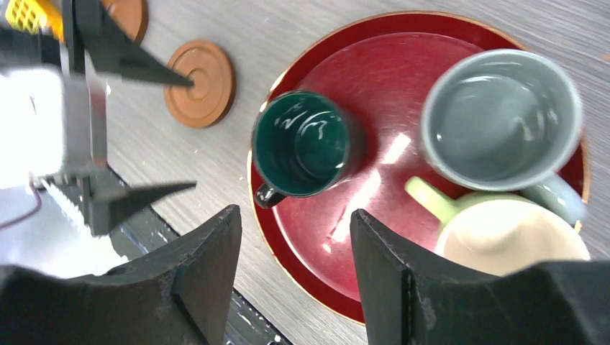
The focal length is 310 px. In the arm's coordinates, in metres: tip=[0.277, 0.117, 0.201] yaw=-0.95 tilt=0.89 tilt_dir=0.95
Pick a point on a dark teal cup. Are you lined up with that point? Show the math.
Dark teal cup: pixel (308, 136)
Spot straight below the gripper: (365, 185)
Error right in the image ≈ -0.061 m
Error up in the image ≈ 0.054 m
Image right, in the arm's axes = (cos(yaw), sin(yaw)) = (cos(-0.95), sin(-0.95)) = (0.582, -0.813)
Image up, in the arm's axes = (-sin(yaw), cos(yaw)) = (0.813, 0.582)
Move = error right · image right + error up · image up = -0.061 · (0.582, -0.813) + 0.054 · (0.813, 0.582) = (0.008, 0.081) m
Goal = tip + move = (0.277, 0.117) + (0.008, 0.081) = (0.285, 0.198) m
Distance to move = √(0.008² + 0.081²) = 0.081 m
Lined up (within 0.02 m)? 0.081 ≥ 0.02, so no
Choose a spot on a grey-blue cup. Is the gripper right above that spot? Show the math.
Grey-blue cup: pixel (503, 113)
Spot straight below the gripper: (365, 185)
Error right in the image ≈ 0.120 m
Error up in the image ≈ 0.068 m
Image right, in the arm's axes = (cos(yaw), sin(yaw)) = (cos(-0.95), sin(-0.95)) = (0.582, -0.813)
Image up, in the arm's axes = (-sin(yaw), cos(yaw)) = (0.813, 0.582)
Move = error right · image right + error up · image up = 0.120 · (0.582, -0.813) + 0.068 · (0.813, 0.582) = (0.125, -0.058) m
Goal = tip + move = (0.277, 0.117) + (0.125, -0.058) = (0.402, 0.059) m
Distance to move = √(0.125² + (-0.058)²) = 0.138 m
Lined up (within 0.02 m)? 0.138 ≥ 0.02, so no
